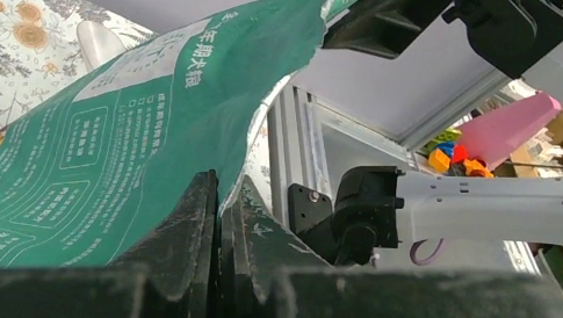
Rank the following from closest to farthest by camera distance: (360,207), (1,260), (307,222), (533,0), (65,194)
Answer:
(1,260)
(65,194)
(533,0)
(360,207)
(307,222)

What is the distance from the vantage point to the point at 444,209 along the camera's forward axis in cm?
51.9

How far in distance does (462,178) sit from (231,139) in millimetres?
426

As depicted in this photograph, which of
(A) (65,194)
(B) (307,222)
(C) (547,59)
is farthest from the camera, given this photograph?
(B) (307,222)

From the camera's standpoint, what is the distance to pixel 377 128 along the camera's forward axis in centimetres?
93.6

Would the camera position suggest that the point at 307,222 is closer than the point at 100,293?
No

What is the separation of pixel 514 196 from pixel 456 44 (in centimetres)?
37.1

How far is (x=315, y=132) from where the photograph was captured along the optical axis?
0.800 m

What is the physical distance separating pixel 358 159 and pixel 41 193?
0.664 meters

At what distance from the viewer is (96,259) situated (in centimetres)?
17.7

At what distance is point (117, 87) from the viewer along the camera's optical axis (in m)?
0.239

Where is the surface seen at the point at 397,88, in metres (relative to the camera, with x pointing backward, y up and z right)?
(-0.866, 0.121, 0.196)

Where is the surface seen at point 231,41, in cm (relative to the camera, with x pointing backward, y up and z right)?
(-22.0, 5.3, -2.3)

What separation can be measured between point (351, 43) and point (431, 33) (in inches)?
21.71

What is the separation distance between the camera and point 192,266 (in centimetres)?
7.9

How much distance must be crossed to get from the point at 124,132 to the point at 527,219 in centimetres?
41.6

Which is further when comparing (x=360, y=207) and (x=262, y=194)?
(x=262, y=194)

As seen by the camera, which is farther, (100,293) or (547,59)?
(547,59)

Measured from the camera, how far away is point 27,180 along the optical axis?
23.8 centimetres

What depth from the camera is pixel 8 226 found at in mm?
213

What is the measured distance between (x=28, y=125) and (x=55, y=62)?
33.7cm

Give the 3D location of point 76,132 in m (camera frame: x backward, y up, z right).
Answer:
(-0.240, 0.013, -0.102)

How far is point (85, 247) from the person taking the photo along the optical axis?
0.609ft
